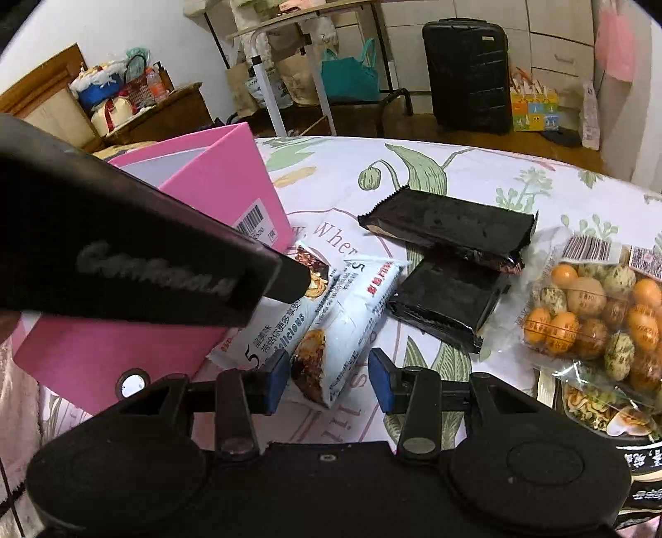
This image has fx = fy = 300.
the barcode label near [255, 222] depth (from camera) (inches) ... 8.4
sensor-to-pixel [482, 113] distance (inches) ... 42.7
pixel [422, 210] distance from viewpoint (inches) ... 8.3
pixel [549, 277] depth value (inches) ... 5.1
